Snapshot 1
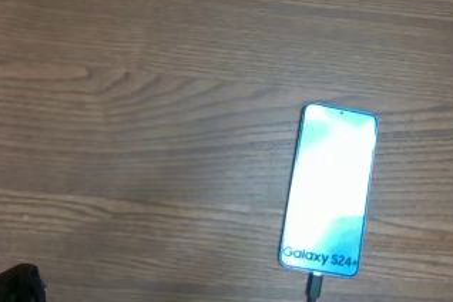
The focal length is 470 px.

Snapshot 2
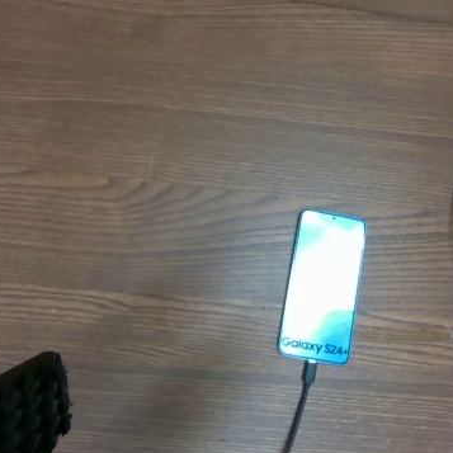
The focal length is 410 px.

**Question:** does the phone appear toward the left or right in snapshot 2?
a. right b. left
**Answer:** a

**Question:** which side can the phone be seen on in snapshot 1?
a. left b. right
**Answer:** b

